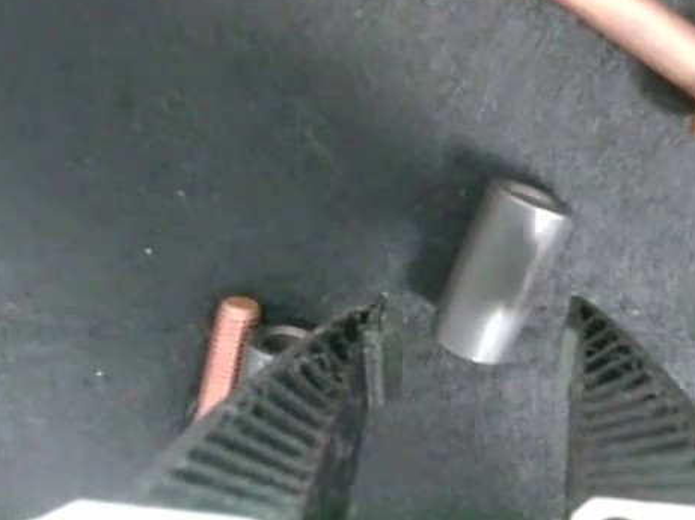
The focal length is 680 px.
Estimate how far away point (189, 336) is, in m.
0.16
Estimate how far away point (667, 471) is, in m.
0.09
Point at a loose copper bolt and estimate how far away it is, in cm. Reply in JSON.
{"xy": [608, 2], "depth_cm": 11.7}
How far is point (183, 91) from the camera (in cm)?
14.2
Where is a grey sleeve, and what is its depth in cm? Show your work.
Pixel: (502, 269)
Endpoints: (468, 358), (539, 189)
Apparent size = √((539 - 468)² + (358 - 189)²) = 183 px
Physical size ≈ 3.8 cm
Distance from the camera = focal length · physical size / apparent size = 680 · 3.8 / 183 = 14.1 cm
